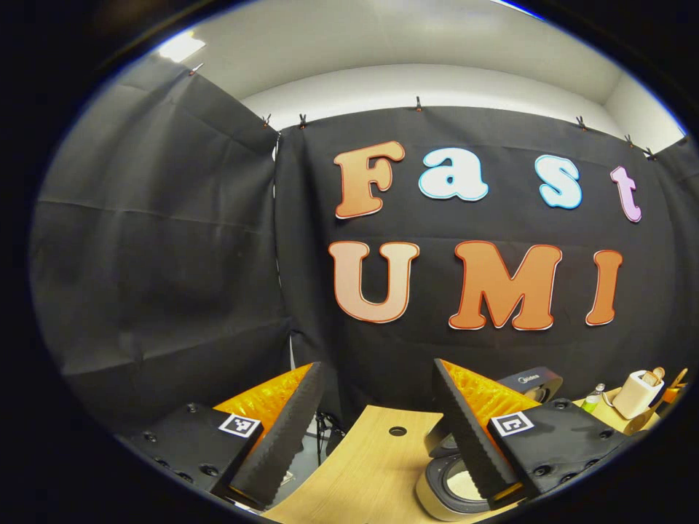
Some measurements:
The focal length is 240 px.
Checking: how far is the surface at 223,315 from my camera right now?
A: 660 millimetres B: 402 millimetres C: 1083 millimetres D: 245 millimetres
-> A
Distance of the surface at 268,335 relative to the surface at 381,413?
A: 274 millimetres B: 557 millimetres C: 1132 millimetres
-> B
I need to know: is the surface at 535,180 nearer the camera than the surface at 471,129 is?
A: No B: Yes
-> B
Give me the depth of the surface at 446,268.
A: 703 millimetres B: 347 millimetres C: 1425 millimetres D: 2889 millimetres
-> A
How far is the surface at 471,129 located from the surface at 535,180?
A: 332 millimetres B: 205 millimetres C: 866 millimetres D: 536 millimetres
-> A
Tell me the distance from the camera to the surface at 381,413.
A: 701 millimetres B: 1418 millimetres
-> A
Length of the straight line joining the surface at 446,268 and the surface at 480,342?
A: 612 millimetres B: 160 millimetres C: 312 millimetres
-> C
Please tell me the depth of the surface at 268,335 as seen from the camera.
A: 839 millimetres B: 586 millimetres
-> A
